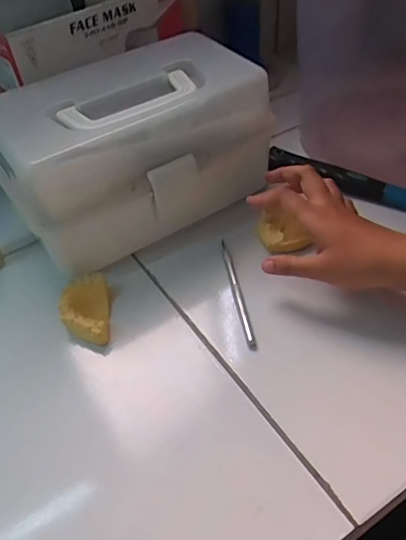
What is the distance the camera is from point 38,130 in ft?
1.367

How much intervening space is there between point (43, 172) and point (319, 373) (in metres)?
0.288

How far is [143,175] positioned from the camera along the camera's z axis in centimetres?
42.6

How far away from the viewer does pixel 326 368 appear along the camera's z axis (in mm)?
393

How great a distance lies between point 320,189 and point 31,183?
24.4 centimetres

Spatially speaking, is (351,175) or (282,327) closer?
(282,327)

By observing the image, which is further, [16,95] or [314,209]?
[16,95]

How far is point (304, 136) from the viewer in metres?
0.605

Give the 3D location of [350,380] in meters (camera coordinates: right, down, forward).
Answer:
(0.125, 0.094, 0.385)

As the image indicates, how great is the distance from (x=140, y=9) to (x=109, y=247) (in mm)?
253

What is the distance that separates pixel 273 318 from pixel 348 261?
0.291ft

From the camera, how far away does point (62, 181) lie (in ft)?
1.336

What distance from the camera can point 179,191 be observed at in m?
0.463

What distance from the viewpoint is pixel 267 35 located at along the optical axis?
2.647 ft

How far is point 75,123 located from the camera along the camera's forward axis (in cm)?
42.0

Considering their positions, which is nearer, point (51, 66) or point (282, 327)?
point (282, 327)

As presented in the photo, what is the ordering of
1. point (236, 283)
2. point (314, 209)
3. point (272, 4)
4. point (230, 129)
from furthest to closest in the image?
1. point (272, 4)
2. point (230, 129)
3. point (236, 283)
4. point (314, 209)

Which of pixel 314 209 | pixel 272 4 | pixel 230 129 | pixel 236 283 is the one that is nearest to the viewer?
pixel 314 209

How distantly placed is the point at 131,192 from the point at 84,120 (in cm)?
7.1

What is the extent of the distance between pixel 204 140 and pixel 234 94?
0.050 m

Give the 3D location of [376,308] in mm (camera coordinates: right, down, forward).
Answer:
(148, 33, 393)

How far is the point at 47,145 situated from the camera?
40.3cm

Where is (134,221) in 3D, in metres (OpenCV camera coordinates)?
(-0.064, -0.045, 0.454)
